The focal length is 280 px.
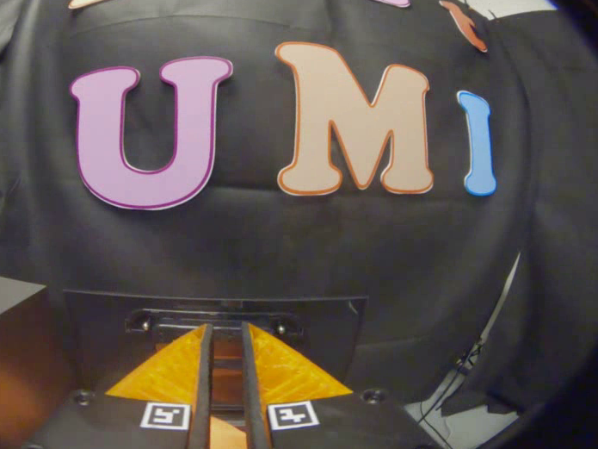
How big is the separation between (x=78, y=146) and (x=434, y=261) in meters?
0.748

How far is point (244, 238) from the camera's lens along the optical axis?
1.478 ft

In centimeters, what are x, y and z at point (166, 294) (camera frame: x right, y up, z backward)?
(-22.8, -14.5, -44.5)

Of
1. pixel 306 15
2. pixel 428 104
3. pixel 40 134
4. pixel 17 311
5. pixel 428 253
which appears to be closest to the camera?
pixel 17 311

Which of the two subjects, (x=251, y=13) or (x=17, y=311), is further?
(x=251, y=13)

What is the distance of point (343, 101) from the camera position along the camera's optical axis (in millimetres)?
418

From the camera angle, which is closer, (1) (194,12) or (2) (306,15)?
(1) (194,12)

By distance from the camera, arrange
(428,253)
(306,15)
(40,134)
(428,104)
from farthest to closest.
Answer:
(428,253) → (428,104) → (306,15) → (40,134)

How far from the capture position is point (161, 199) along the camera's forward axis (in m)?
0.405

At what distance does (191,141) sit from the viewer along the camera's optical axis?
0.391 meters

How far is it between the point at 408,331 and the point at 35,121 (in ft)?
3.089

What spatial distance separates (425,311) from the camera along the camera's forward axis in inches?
23.09

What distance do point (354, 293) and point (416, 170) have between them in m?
0.290

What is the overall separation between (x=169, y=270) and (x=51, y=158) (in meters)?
0.332

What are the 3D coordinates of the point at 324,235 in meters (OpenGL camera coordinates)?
(0.045, -0.022, -0.481)

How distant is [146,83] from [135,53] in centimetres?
7.9

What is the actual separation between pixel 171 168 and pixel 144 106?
0.133 meters

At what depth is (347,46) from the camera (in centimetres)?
42.6

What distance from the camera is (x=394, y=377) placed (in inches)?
24.66

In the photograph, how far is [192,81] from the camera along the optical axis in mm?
368

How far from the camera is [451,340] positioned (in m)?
0.661

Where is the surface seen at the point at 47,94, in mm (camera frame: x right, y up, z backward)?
(-451, 287, -312)

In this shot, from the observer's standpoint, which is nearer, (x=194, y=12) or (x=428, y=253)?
(x=194, y=12)
